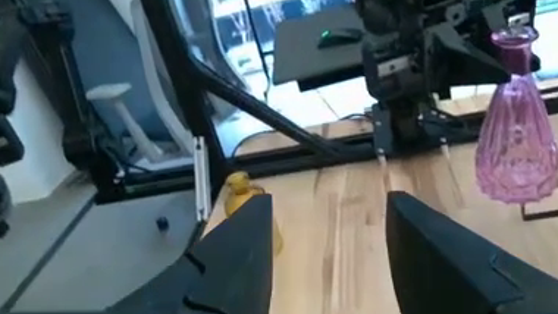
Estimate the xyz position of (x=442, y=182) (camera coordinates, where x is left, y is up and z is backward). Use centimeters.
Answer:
(-25.6, -3.9, -74.4)

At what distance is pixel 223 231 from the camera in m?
0.084

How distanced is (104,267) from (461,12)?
2.257 metres

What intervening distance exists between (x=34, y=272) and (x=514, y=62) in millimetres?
2624

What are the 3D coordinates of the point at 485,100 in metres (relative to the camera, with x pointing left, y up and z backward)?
(-0.389, 0.107, -0.886)

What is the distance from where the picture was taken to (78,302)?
214.9cm

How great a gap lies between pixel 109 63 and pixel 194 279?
136.86 inches

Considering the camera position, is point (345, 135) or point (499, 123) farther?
point (345, 135)

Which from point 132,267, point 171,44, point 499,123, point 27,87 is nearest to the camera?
point 499,123

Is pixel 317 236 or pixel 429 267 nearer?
pixel 429 267

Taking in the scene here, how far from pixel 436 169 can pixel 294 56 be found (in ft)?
2.159

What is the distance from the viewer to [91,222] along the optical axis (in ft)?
9.113

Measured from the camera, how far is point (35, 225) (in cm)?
292.9

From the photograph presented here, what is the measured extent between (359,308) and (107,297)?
5.981ft

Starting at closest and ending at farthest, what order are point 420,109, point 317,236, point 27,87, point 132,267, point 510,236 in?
point 510,236 → point 317,236 → point 420,109 → point 132,267 → point 27,87

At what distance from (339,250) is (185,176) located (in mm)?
406

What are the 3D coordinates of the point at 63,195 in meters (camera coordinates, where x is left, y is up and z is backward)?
(1.437, -0.257, -3.216)

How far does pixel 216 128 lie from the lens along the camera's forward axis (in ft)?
2.930

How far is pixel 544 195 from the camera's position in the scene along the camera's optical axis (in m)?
0.401

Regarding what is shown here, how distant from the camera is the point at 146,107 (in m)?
2.170

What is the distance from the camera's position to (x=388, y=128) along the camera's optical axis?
883 millimetres

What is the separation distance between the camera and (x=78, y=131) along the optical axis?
2.937 ft

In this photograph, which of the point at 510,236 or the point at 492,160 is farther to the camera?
the point at 510,236
